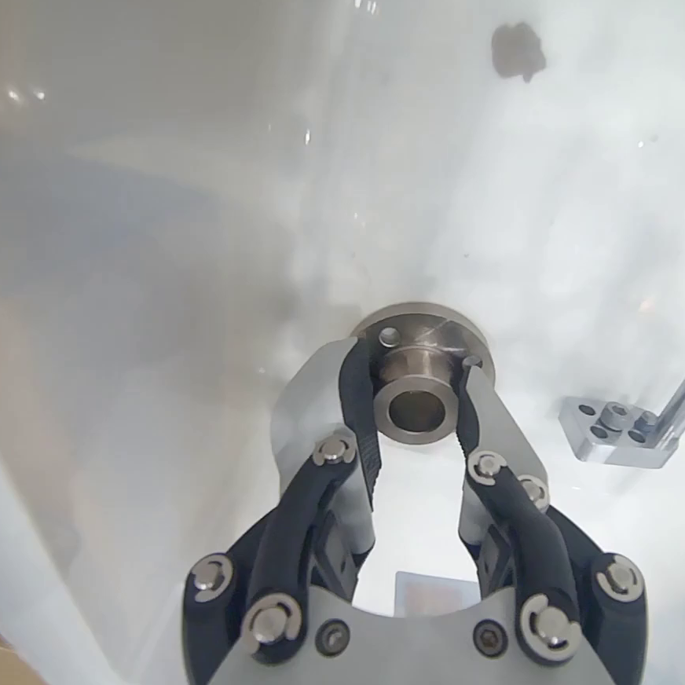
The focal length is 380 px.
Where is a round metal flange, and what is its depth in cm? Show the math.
Location: (419, 346)
Opposite edges: (412, 303), (445, 436)
Apparent size = √((445 - 412)² + (436 - 303)²) = 137 px
Physical size ≈ 5.0 cm
Depth = focal length · physical size / apparent size = 380 · 5.0 / 137 = 13.9 cm
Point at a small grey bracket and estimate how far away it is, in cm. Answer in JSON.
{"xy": [604, 432], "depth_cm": 14.2}
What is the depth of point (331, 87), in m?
0.094
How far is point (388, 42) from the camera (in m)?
0.087
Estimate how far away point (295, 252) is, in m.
0.121
